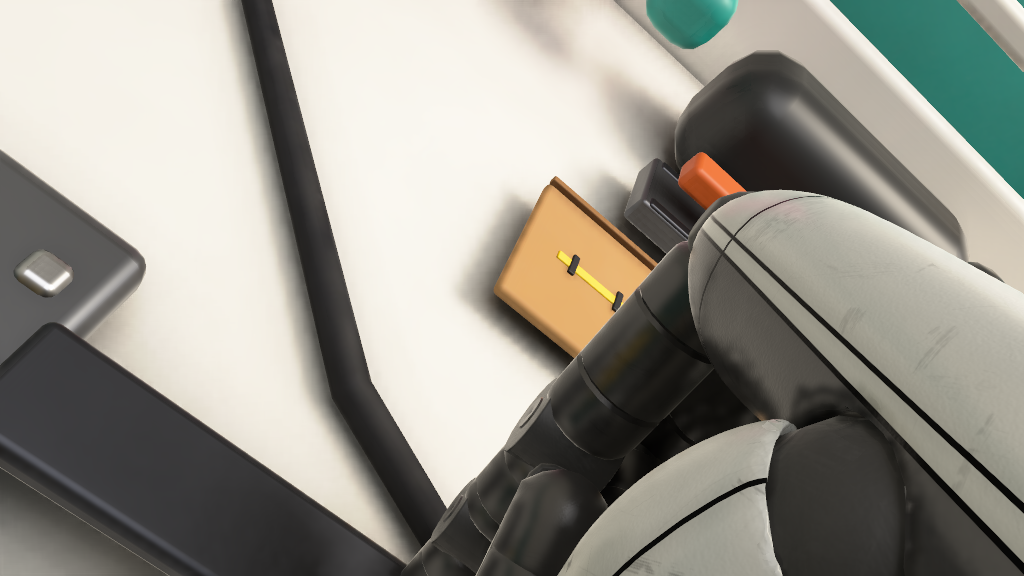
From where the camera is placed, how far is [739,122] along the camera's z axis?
1.700ft

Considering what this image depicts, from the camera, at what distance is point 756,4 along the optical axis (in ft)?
2.057

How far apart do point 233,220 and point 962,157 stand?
1.851 ft

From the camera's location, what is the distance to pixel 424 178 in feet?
1.374

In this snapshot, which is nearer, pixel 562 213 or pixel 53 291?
pixel 53 291

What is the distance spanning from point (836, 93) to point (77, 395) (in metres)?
0.587

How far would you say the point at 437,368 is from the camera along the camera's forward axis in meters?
0.362

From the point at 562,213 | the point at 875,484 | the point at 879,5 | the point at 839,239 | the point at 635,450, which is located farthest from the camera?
the point at 879,5

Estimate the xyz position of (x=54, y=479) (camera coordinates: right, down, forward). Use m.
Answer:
(-0.119, 0.050, 0.219)

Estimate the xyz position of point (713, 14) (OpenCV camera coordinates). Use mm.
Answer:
(119, -162, 499)

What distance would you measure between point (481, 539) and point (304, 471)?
0.114 metres

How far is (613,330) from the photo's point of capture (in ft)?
0.607

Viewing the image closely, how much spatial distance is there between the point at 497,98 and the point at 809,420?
0.403m

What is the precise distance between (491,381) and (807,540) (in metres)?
0.286

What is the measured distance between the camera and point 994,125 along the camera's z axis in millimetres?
1805

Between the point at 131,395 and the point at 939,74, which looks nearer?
the point at 131,395

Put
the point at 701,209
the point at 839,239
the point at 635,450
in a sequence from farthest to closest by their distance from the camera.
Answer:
the point at 701,209 > the point at 635,450 > the point at 839,239

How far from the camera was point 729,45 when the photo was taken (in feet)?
2.140

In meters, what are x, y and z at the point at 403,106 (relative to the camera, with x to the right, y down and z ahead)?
(-0.056, -0.094, 0.437)

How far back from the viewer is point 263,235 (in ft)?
1.123

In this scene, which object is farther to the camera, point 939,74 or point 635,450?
point 939,74

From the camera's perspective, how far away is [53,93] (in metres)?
0.317

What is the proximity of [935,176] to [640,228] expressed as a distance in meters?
0.324
